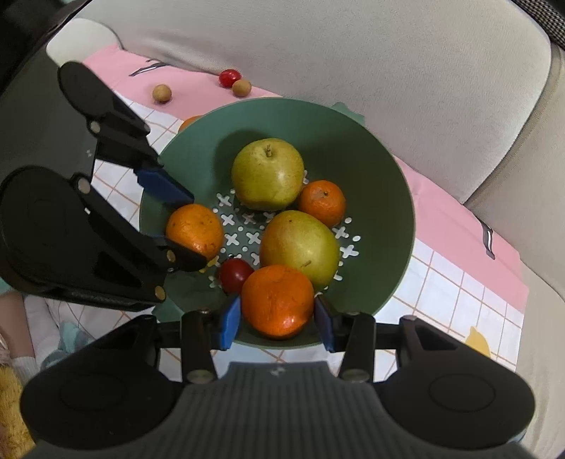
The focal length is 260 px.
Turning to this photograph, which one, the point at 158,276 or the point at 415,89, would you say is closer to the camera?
the point at 158,276

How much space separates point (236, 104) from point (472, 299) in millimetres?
309

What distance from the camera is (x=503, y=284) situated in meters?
0.242

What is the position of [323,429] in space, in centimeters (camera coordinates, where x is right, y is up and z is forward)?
(0.7, -3.4, 3.8)

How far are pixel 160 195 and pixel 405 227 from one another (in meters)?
0.177

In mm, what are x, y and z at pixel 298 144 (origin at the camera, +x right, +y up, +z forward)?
(15, 90, 237)

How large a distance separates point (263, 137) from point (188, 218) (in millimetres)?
108

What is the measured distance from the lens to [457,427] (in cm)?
3.4

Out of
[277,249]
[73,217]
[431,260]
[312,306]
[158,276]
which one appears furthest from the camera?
[431,260]

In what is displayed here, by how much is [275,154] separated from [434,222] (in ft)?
0.637

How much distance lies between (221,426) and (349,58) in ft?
1.152

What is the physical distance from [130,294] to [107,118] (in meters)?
0.101

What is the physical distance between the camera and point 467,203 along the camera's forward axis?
12.25 inches

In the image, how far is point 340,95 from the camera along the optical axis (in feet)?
0.980

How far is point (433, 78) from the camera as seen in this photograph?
0.229 m

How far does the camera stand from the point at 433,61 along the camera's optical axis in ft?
0.707

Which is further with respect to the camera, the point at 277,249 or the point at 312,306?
the point at 277,249

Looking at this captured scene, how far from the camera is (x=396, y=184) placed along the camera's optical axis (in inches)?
7.38

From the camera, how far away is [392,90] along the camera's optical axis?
0.861 ft

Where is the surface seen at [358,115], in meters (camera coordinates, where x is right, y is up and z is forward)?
(0.065, 0.107, 0.202)

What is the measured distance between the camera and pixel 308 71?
294 mm

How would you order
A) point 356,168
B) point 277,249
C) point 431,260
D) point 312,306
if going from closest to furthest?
1. point 312,306
2. point 277,249
3. point 356,168
4. point 431,260
